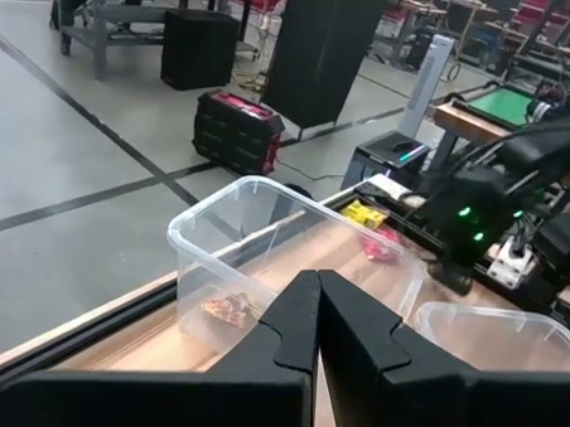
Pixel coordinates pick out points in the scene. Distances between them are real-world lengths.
direct distance the spot at pixel [106, 217]–the spot at pixel [545, 103]: 6.6 ft
direct distance the spot at pixel [104, 255]–the spot at pixel [77, 202]: 1.5 ft
direct distance the spot at pixel [563, 271]–the spot at pixel [100, 271]: 5.5 ft
camera-to-spot at pixel [545, 103] distance: 5.0 ft
the spot at pixel [106, 217] z-depth: 6.7 ft
